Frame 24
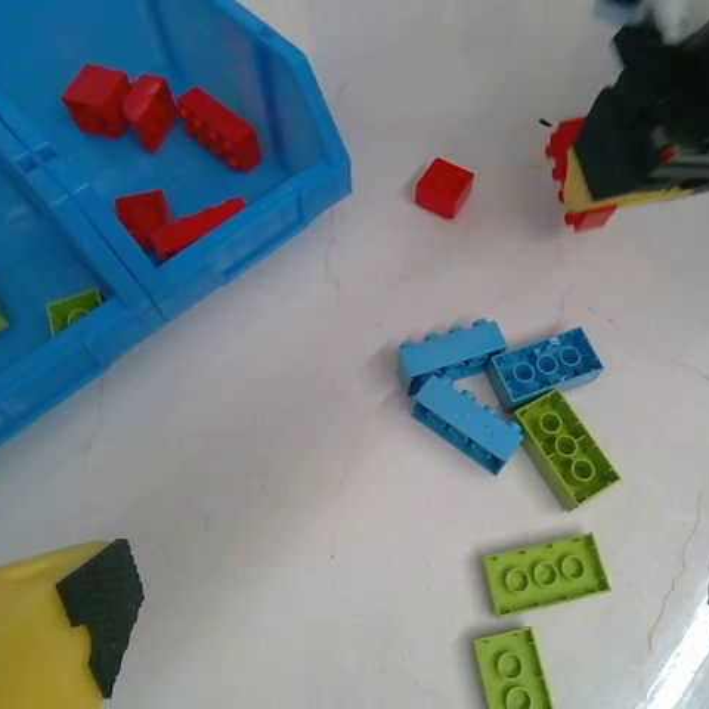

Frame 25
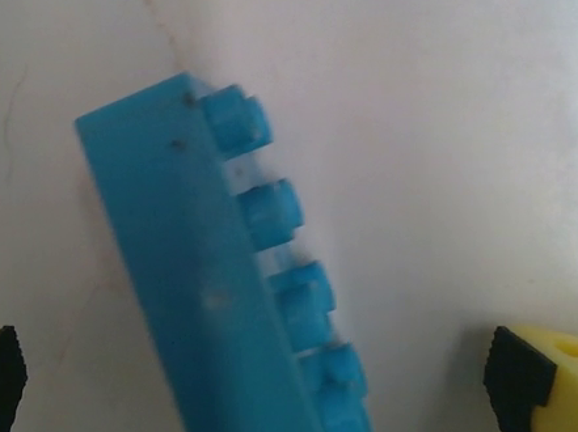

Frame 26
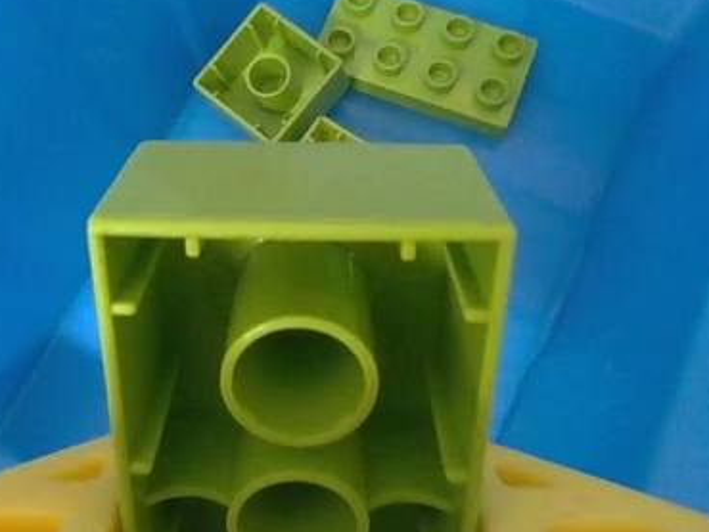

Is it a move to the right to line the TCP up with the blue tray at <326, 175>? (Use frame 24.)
No
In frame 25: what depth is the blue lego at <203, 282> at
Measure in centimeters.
7.8 cm
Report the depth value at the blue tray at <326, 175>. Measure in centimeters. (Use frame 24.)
36.9 cm
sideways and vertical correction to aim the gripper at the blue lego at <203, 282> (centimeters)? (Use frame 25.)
Left: 0.7 cm / up: 2.2 cm
